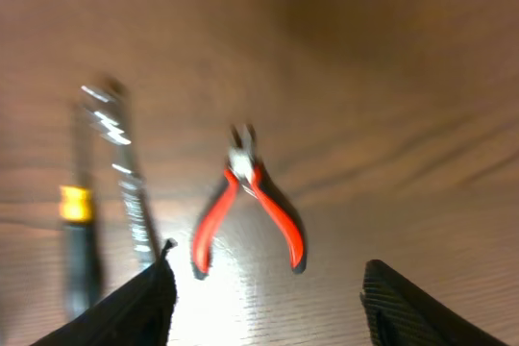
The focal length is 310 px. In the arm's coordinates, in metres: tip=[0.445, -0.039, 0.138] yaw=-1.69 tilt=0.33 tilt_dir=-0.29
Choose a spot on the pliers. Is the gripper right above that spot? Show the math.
Pliers: pixel (245, 174)
Going straight down, the gripper lands at: (257, 198)
Error right in the picture ≈ -0.009 m
Error up in the picture ≈ 0.018 m
Picture right, in the arm's axes = (cos(yaw), sin(yaw)) = (cos(-1.69), sin(-1.69)) = (-0.119, -0.993)
Picture up, in the arm's axes = (-sin(yaw), cos(yaw)) = (0.993, -0.119)
Move = error right · picture right + error up · picture up = -0.009 · (-0.119, -0.993) + 0.018 · (0.993, -0.119) = (0.019, 0.007) m
New position = tip + move = (0.445, -0.039) + (0.019, 0.007) = (0.464, -0.032) m
Length of the move = √(0.019² + 0.007²) = 0.02025 m
Lined up (within 0.02 m)? 0.02025 ≥ 0.02, so no
